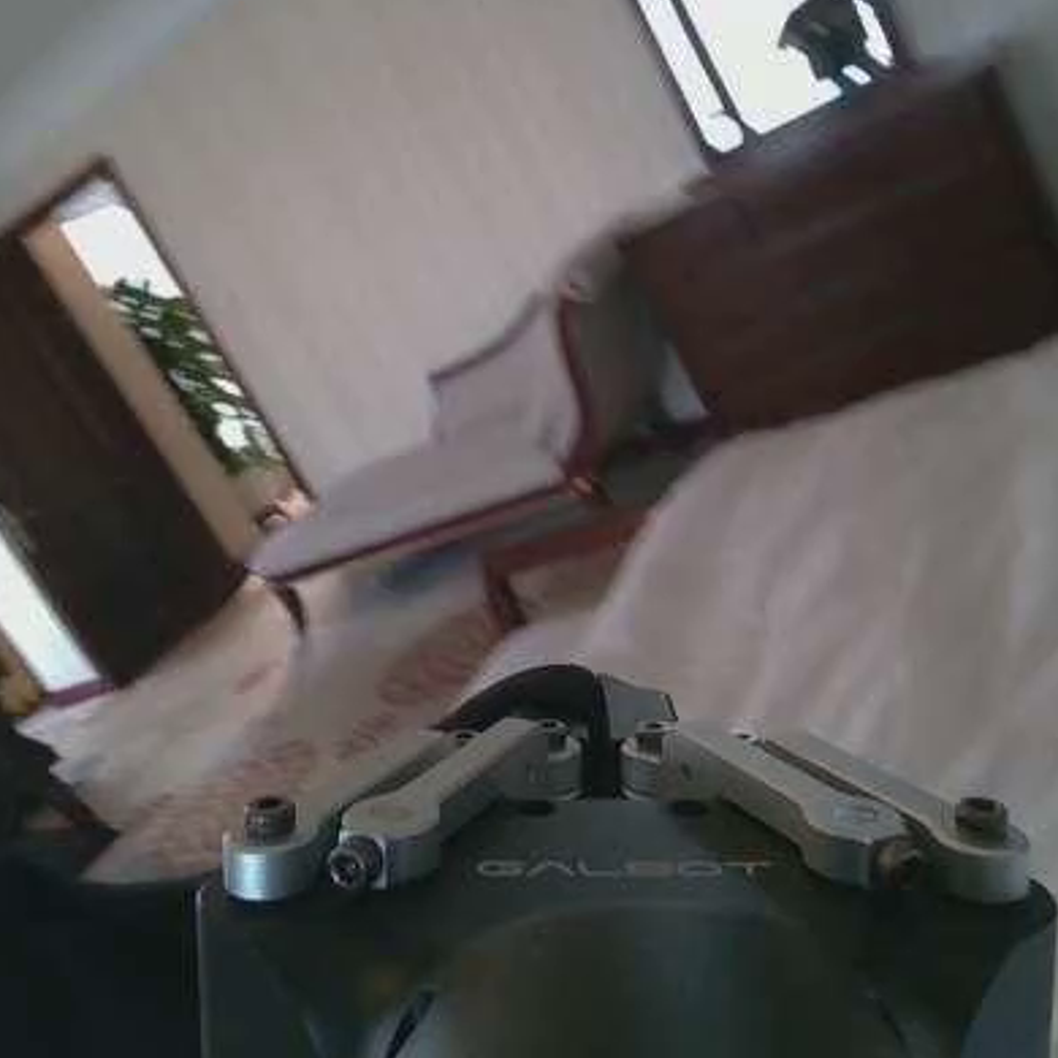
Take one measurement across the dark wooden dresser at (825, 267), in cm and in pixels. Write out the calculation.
Real span ≈ 111.4 cm
Opposite edges: (664, 331), (1038, 183)
Span in the image = √((1038 − 664)² + (331 − 183)²) = 402 px
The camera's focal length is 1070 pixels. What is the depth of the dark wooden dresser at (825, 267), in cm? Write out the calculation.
Distance from the camera = focal length × real span ÷ span in the image = 1070 × 111.4 ÷ 402 = 296.5 cm
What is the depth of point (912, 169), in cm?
285.0
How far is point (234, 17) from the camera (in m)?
3.913
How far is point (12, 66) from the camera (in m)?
4.066
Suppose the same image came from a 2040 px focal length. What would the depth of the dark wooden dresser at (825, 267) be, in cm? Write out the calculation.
Distance from the camera = focal length × real span ÷ span in the image = 2040 × 111.4 ÷ 402 = 565.3 cm
